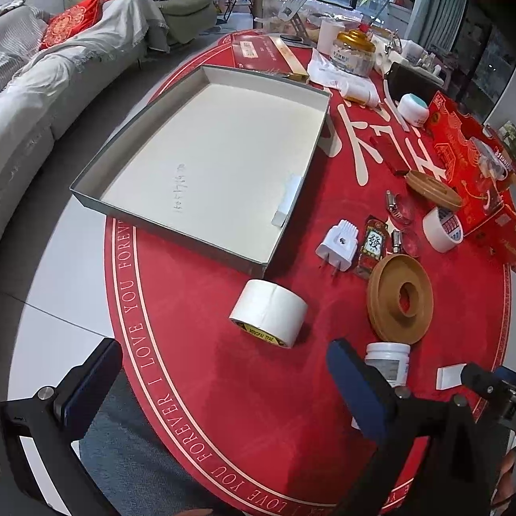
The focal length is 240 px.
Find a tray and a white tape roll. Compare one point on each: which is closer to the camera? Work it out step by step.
Tray: at (197, 171), depth ≈ 23.4 cm
White tape roll: at (270, 312), depth ≈ 14.2 cm
Comparison: 14.2 < 23.4
Answer: white tape roll
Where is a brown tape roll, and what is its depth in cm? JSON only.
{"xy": [398, 273], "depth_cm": 18.1}
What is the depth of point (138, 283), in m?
0.200
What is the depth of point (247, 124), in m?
0.262
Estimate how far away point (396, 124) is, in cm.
28.3
